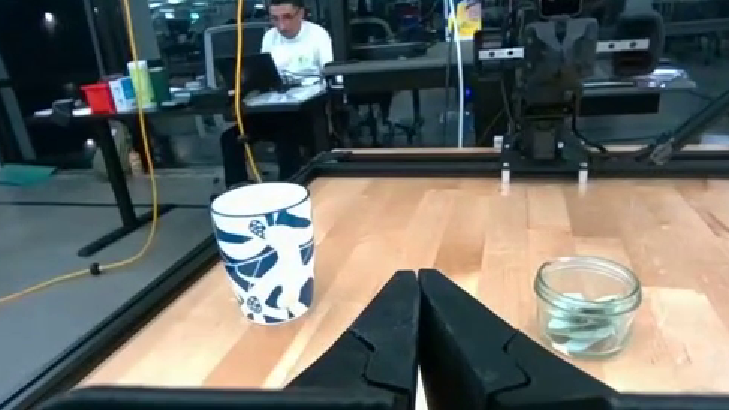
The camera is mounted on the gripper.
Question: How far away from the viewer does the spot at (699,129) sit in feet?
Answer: The camera is 2.1 feet from the spot at (699,129).

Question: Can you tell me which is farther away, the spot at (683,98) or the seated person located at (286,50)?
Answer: Probably the seated person located at (286,50).

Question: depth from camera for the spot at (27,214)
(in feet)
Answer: Roughly 11.8 feet.

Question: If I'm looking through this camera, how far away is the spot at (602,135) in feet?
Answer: The depth is 3.2 feet.

